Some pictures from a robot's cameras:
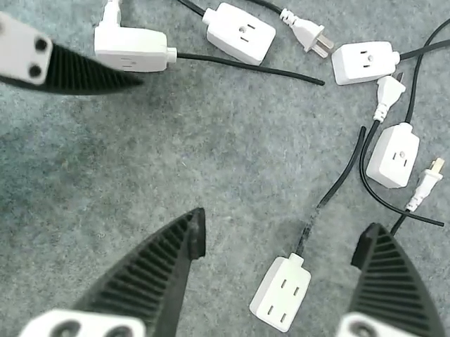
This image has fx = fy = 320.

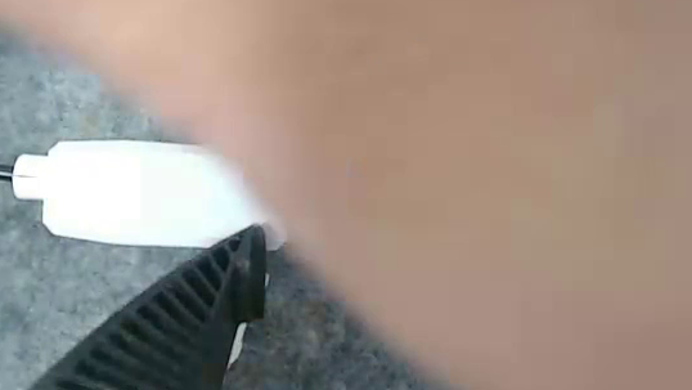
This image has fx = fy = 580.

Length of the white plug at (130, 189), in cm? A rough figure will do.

6 cm.

